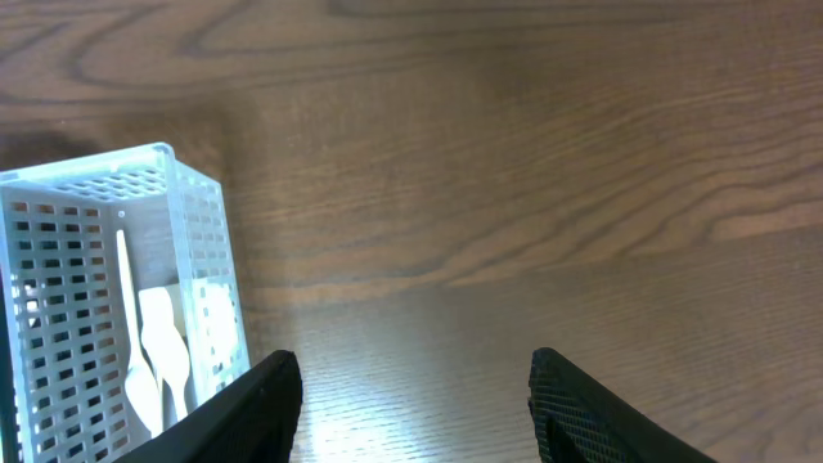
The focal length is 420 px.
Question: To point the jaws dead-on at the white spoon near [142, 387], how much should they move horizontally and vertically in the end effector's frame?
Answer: Move 22.0cm to the left and 18.9cm down.

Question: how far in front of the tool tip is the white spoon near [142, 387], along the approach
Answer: 18.2cm in the pointing direction.

